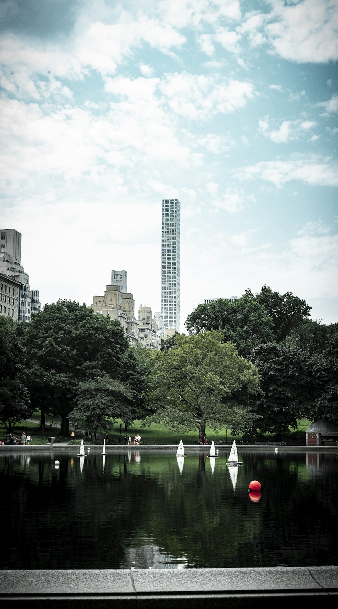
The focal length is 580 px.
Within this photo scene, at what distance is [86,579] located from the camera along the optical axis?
811 centimetres

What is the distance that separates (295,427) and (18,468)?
47977 mm

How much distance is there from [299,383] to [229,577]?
70394mm

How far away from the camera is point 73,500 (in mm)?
23531

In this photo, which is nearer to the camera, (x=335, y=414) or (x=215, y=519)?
(x=215, y=519)

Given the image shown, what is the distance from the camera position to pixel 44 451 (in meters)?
60.3

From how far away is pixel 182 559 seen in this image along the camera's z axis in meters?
13.2

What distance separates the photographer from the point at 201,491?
26.9m

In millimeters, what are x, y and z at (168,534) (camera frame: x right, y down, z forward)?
(-5, 6556, 16438)

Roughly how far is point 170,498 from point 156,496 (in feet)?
2.99

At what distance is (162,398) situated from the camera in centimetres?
7675

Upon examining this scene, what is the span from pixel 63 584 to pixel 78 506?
1443 cm

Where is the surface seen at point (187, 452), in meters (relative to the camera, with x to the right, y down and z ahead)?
(2.01, 16.15, 63.00)

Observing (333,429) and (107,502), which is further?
(333,429)

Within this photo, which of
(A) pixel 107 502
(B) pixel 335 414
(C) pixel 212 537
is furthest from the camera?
(B) pixel 335 414

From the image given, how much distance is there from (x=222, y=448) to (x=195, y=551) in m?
54.1

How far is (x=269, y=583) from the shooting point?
8102 millimetres

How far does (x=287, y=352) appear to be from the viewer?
78.1 metres

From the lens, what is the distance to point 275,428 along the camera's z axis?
251 feet

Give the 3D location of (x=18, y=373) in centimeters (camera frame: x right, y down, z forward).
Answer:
(-1783, 820, 6844)

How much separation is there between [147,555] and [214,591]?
20.8ft

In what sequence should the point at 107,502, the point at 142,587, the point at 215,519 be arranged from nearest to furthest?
the point at 142,587 < the point at 215,519 < the point at 107,502

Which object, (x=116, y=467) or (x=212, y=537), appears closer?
(x=212, y=537)
